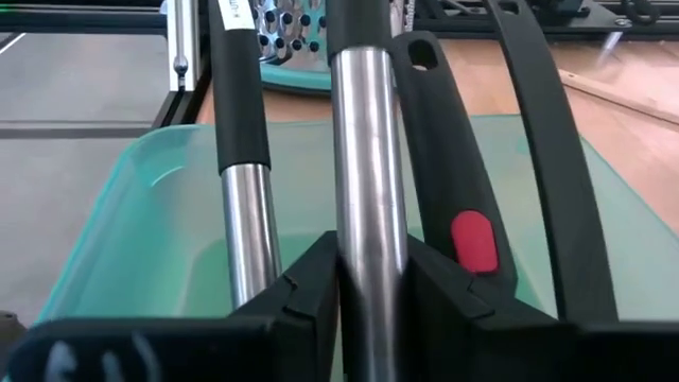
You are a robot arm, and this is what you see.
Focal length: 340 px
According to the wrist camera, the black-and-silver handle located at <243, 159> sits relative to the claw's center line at 0.024 metres up.
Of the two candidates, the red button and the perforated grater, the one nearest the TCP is the red button.
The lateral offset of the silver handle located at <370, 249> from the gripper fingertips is 0.003 metres left.
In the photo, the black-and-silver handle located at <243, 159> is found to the left of the gripper.
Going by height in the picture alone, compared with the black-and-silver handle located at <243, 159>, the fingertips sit lower.
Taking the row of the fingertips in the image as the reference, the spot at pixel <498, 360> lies below it.
